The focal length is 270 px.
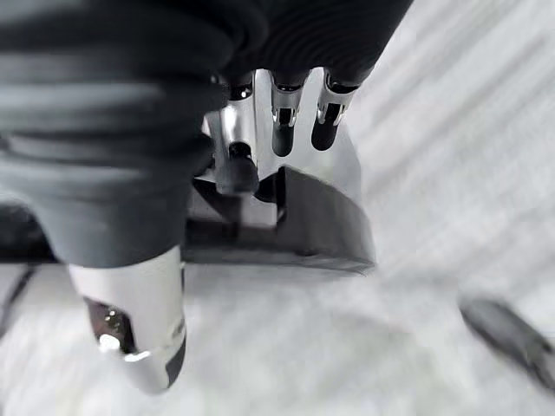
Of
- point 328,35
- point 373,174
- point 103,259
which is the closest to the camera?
point 103,259

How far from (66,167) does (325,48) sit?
0.082 m

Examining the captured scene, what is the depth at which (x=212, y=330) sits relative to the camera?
652 mm

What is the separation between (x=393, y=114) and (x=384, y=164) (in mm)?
112

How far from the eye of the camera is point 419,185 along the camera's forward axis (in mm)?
520

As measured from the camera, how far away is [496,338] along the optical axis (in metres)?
0.423

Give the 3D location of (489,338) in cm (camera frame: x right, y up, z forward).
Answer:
(35.3, -18.5, 42.8)

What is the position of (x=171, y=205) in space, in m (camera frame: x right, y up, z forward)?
(-0.021, 0.003, 0.063)

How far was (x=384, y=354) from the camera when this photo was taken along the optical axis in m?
0.482

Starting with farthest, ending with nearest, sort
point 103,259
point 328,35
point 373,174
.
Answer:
point 373,174
point 328,35
point 103,259

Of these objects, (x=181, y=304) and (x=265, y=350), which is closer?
(x=181, y=304)

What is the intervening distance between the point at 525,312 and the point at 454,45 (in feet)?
1.702

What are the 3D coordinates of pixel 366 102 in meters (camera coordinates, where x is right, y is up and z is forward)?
(0.227, 0.262, 0.611)

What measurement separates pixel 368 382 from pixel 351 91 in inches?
20.00

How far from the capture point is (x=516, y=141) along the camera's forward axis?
1.541 feet

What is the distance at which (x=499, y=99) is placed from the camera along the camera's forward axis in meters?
0.497

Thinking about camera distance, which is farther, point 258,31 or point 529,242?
point 529,242

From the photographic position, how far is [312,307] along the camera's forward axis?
55.3cm

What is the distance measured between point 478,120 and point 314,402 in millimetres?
606

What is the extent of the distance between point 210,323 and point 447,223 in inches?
21.44

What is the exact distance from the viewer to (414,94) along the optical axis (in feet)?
1.861

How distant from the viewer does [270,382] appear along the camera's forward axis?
21.97 inches

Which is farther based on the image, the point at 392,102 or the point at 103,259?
the point at 392,102
